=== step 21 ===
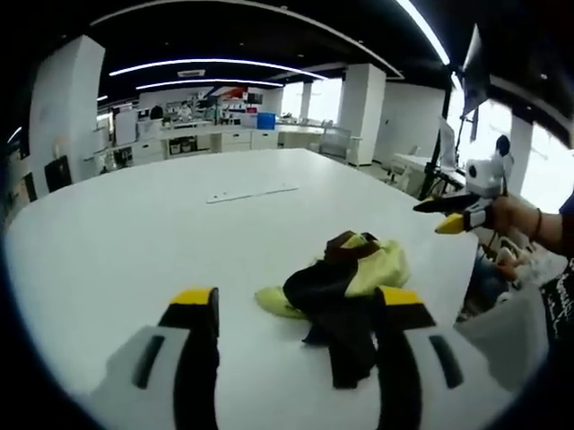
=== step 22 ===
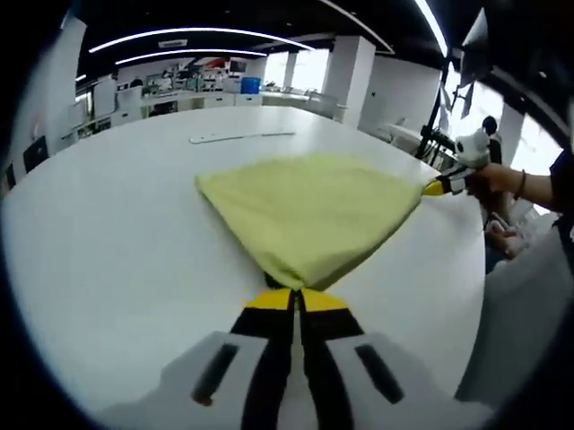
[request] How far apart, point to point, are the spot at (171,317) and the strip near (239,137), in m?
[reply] 0.425
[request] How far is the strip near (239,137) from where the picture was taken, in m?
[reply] 0.434
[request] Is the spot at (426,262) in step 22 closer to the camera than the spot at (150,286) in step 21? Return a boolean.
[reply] true
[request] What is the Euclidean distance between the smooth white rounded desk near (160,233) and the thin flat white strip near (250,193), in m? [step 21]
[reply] 0.286
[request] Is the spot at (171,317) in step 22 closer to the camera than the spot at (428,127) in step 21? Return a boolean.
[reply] true
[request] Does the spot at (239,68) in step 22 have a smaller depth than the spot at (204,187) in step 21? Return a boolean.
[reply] false
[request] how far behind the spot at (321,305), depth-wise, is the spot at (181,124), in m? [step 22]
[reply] 0.426
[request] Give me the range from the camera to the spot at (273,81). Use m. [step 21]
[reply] 5.450
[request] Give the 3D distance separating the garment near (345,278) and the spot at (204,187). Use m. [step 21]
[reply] 0.517
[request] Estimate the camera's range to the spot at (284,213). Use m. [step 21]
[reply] 0.468
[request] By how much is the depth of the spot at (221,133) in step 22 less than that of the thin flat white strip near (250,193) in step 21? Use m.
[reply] 0.108
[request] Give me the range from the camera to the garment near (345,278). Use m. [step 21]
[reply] 0.221
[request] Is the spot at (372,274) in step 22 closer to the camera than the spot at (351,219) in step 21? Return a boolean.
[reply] true
